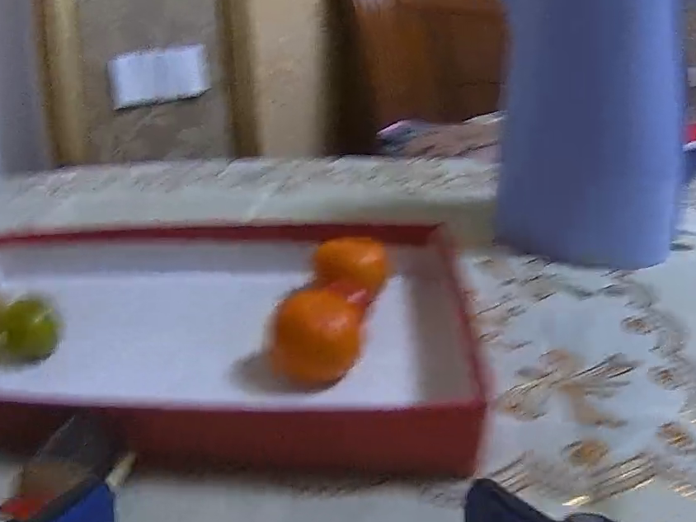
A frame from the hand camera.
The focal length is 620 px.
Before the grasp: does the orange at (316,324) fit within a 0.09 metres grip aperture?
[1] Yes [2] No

[1] Yes

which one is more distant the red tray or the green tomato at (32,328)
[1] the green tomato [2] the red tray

[2] the red tray

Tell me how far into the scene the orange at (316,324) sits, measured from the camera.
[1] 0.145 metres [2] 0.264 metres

[2] 0.264 metres

